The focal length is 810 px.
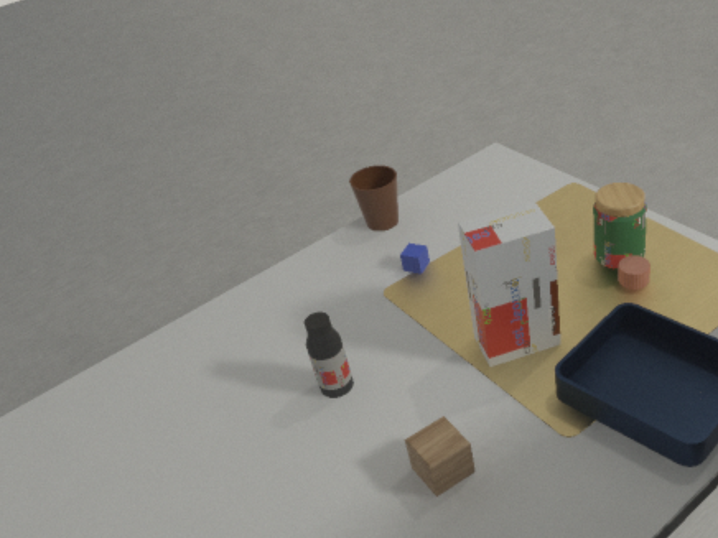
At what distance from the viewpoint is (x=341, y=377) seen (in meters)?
1.000

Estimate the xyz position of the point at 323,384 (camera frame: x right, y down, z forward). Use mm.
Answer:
(-42, 142, 1006)

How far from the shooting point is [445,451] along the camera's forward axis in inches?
33.28

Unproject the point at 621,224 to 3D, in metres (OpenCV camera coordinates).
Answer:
(0.350, -0.061, 1.044)

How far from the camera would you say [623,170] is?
7.922ft

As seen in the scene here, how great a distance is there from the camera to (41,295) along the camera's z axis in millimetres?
2464

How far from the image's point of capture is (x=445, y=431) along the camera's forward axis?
0.867m

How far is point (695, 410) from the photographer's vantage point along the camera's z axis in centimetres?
87.1

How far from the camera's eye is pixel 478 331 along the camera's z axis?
1007mm

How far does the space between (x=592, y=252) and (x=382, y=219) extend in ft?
1.085

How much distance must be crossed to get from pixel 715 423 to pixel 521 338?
26.0cm

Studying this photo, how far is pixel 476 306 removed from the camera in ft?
3.185

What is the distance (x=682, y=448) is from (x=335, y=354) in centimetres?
41.4

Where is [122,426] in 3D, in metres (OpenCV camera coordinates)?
(-0.289, 0.197, 1.055)

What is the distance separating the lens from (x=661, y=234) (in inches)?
44.89
